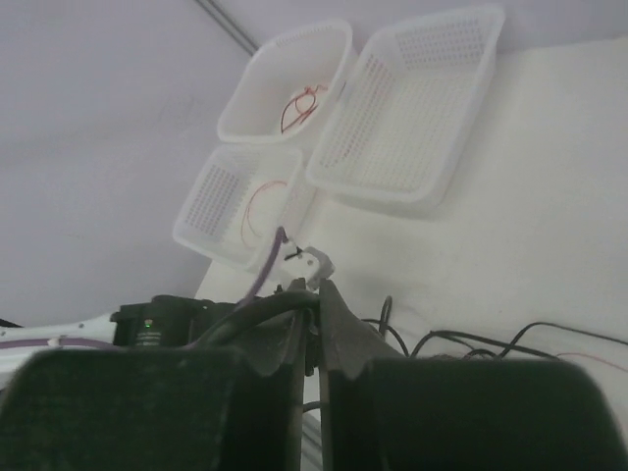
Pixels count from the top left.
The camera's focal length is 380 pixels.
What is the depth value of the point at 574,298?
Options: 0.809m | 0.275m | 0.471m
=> 0.471m
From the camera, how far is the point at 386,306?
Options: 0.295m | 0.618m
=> 0.618m
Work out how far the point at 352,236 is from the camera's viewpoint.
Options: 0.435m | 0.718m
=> 0.718m
